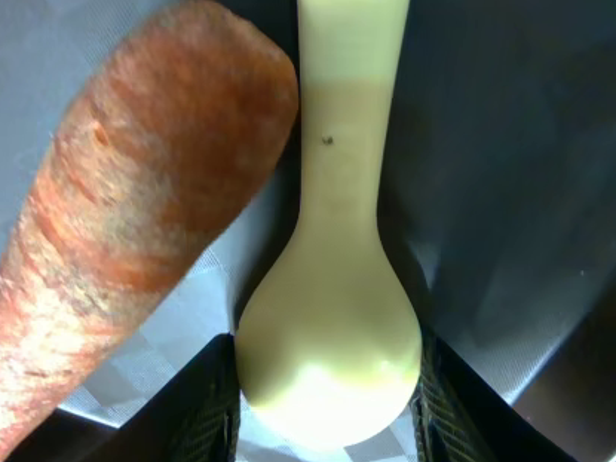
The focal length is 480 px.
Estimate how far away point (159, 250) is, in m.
0.062
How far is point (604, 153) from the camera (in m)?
0.074
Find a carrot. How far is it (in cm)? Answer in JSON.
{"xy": [171, 132], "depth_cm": 5.5}
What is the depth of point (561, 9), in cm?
6.6
